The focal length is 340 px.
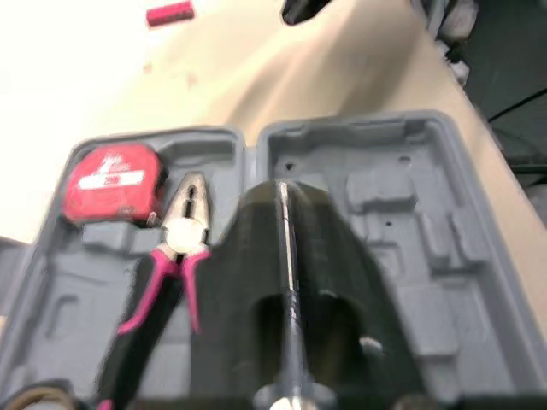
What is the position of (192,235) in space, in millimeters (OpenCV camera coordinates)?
(-45, 18, 185)

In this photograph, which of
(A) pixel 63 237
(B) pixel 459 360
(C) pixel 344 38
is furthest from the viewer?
(C) pixel 344 38

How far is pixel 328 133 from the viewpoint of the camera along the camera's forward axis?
211 millimetres

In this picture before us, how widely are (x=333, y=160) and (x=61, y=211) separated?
16.9 centimetres

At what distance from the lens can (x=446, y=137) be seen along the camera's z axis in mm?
195

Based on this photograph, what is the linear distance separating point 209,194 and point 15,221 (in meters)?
0.16

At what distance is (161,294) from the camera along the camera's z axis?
0.17 meters

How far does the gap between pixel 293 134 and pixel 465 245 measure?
114 mm

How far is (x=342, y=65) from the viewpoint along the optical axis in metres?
0.26

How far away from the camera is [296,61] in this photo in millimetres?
276

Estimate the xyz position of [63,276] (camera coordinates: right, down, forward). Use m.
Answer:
(-0.121, 0.042, 0.190)

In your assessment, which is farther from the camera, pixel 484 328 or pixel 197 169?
pixel 197 169

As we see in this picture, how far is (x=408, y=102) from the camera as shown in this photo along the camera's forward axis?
23.0 centimetres

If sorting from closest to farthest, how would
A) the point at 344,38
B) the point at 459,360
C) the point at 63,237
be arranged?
the point at 459,360 → the point at 63,237 → the point at 344,38

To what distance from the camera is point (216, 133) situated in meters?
0.22

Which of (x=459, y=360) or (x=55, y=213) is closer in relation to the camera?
(x=459, y=360)

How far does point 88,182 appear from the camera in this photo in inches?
7.96

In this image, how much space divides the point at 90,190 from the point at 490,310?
222mm

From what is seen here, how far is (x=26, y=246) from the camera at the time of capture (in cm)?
20.4

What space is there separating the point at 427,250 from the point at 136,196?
162mm

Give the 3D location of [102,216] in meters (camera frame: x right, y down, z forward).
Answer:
(-0.100, 0.008, 0.193)

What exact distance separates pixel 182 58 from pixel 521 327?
31.4cm

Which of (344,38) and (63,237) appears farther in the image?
(344,38)
